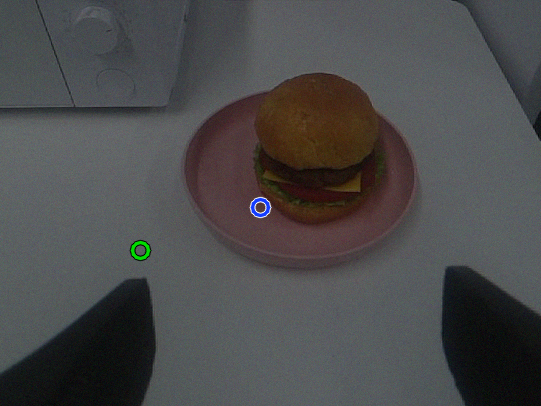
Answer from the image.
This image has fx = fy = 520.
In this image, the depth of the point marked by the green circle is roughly 43 cm.
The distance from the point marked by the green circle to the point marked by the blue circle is 10 cm.
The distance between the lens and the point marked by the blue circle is 45 cm.
